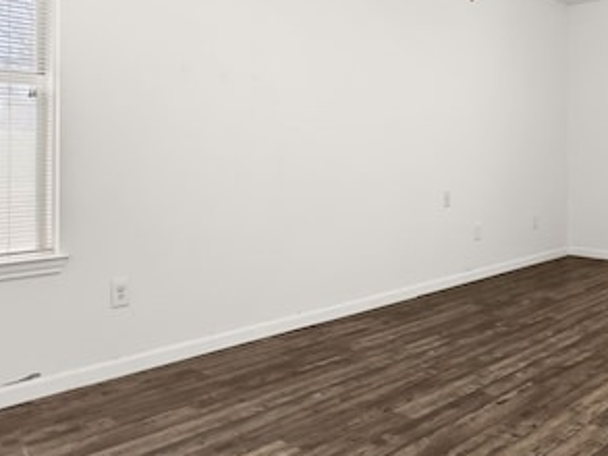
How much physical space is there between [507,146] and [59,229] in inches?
158

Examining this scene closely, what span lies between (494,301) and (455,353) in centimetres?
125

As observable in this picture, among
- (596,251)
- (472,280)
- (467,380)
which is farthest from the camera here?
(596,251)

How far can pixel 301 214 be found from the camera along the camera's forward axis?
4.09 metres

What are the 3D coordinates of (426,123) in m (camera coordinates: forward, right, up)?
(4.82, 1.00, 0.85)

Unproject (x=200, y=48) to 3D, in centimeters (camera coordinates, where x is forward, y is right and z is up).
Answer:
(352, -57, 102)

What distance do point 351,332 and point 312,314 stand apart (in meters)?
0.33

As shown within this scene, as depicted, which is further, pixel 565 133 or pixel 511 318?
pixel 565 133

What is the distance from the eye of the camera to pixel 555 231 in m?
6.32

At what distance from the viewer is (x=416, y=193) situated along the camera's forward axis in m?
4.81

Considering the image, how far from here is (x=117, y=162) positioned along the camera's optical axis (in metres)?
3.30

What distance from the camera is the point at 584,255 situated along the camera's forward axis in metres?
6.36

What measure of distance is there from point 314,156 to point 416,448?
2155 millimetres

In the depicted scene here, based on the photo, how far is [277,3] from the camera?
3.81 m

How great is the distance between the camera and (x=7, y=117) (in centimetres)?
305

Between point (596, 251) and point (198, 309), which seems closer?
point (198, 309)

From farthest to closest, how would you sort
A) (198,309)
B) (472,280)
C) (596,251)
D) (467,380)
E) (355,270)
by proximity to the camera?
(596,251)
(472,280)
(355,270)
(198,309)
(467,380)

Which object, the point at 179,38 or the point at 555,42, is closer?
the point at 179,38

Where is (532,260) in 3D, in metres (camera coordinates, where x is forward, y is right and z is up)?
(5.99, 2.32, -0.32)

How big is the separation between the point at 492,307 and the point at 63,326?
280cm

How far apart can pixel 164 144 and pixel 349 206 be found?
4.73 ft

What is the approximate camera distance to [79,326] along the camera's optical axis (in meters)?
3.29

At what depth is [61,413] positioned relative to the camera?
3.01m
